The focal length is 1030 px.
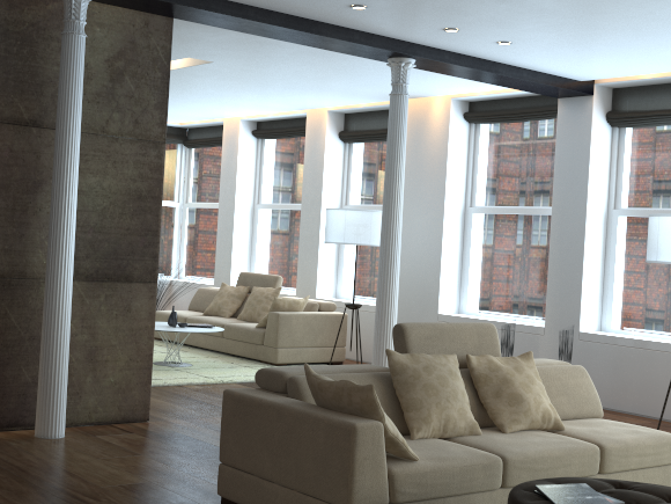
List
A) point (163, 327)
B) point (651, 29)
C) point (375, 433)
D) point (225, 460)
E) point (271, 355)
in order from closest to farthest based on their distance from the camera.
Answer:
1. point (375, 433)
2. point (225, 460)
3. point (651, 29)
4. point (163, 327)
5. point (271, 355)

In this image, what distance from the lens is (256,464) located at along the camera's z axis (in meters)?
4.94

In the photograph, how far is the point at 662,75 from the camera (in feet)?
30.6

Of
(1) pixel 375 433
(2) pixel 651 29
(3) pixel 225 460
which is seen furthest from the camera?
(2) pixel 651 29

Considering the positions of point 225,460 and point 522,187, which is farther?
point 522,187

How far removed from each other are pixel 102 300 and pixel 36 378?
0.70 m

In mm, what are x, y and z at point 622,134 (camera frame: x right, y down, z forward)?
(2722, -1114, 10015)

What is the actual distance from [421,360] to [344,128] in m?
7.73

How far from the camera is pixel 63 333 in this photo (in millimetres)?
6486

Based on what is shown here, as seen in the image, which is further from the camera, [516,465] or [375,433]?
[516,465]

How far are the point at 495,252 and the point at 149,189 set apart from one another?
16.1 feet

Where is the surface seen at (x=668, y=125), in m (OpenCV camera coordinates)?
(3.03, -1.16, 9.68)

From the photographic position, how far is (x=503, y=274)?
1099 cm

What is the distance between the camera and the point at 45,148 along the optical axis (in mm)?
6672

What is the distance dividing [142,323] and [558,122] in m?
4.89

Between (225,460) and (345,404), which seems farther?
(225,460)

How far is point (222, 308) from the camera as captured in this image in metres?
12.3

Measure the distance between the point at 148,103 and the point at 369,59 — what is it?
2595 mm

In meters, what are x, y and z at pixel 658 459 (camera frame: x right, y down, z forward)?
(1.81, 1.16, 5.96)

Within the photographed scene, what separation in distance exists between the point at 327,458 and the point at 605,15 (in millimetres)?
3994

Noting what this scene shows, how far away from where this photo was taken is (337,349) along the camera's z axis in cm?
1149

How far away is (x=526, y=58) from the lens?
8.72 metres

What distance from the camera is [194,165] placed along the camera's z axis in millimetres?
15601
